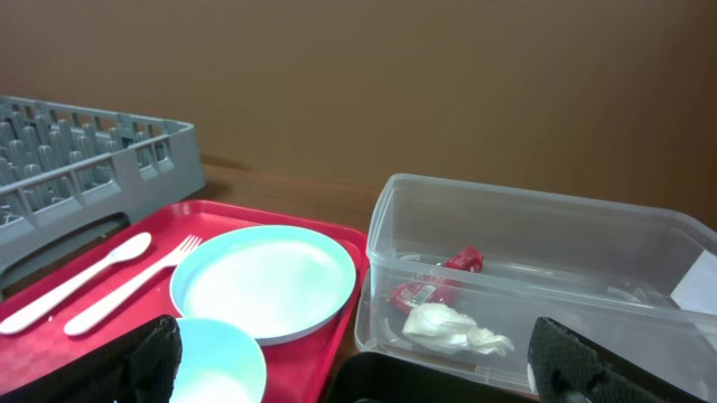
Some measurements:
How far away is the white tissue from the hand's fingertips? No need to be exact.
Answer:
0.22 m
